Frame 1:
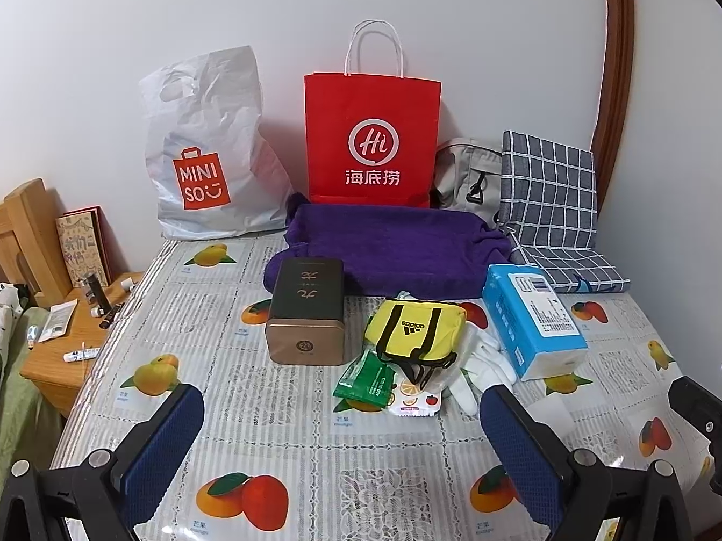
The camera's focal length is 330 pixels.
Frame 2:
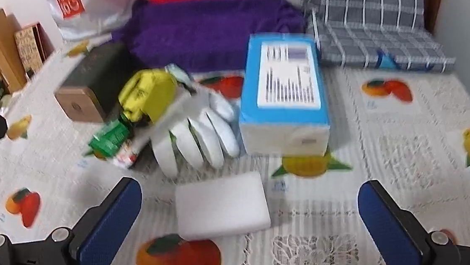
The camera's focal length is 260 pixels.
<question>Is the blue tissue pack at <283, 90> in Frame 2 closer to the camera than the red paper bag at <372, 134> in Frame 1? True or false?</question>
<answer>True.</answer>
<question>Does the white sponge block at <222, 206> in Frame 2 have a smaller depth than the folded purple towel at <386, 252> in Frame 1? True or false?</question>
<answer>True.</answer>
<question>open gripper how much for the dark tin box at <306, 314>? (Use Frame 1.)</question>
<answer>7.8 cm.</answer>
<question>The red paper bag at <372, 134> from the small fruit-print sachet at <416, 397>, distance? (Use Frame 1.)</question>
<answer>42.3 cm.</answer>
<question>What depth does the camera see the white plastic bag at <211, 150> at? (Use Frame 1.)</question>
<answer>43.1 cm.</answer>
